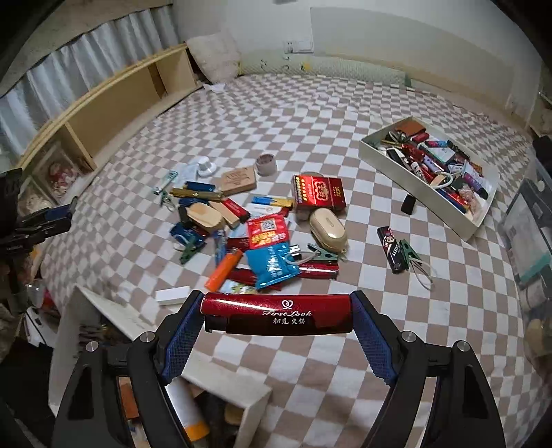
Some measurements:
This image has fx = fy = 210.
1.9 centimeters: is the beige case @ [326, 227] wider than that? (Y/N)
Y.

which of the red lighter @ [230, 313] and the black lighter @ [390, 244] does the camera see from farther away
I think the black lighter.

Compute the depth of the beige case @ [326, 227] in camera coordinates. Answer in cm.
Its depth is about 30.7 centimeters.

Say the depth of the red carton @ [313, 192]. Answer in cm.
Roughly 34.1 centimeters.

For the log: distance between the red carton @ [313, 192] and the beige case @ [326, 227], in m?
About 0.071 meters.

